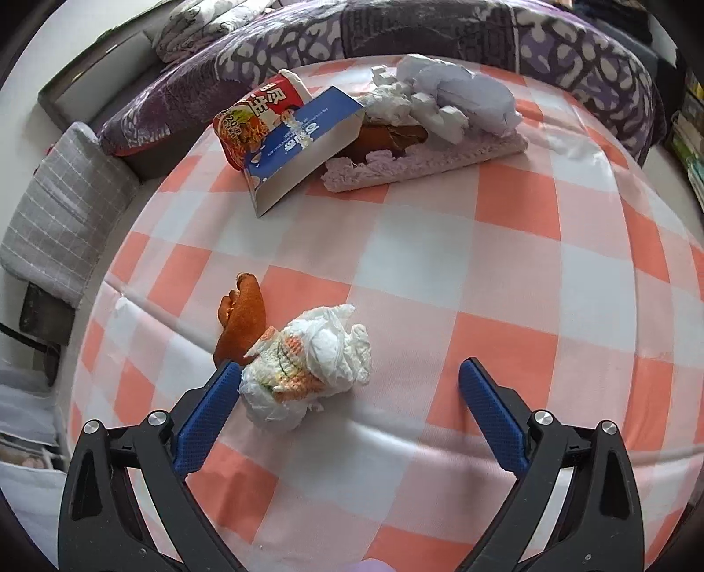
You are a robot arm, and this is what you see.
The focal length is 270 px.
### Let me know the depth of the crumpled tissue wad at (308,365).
9.9cm

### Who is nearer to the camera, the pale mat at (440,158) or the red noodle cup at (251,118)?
the pale mat

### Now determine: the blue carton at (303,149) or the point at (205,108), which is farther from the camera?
the point at (205,108)

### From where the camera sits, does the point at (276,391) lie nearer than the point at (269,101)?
yes

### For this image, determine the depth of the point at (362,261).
14.7cm

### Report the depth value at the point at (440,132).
14.0cm

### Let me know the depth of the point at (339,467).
10.5cm

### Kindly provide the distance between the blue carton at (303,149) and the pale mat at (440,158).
8.7cm

